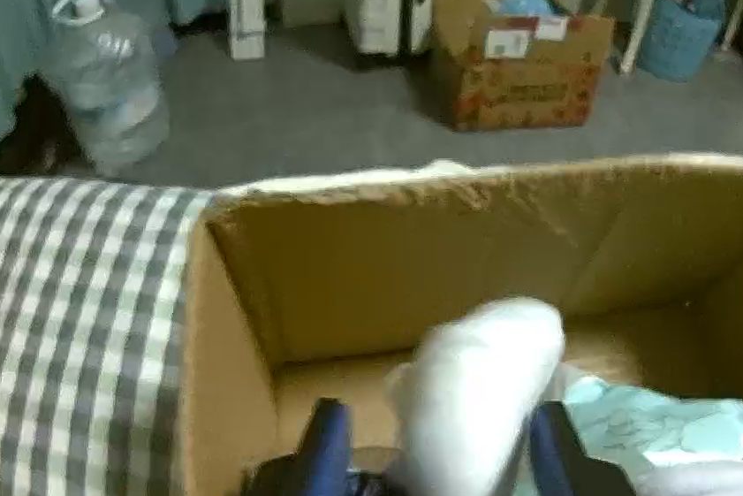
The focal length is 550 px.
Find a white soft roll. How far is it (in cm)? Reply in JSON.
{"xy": [483, 400], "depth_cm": 10.7}
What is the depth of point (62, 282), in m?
0.228
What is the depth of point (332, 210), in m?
0.142
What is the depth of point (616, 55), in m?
1.793
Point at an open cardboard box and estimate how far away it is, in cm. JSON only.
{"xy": [660, 250], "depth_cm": 20.1}
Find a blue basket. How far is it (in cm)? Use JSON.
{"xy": [682, 34], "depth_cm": 161.6}
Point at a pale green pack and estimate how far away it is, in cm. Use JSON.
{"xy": [660, 418], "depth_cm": 14.4}
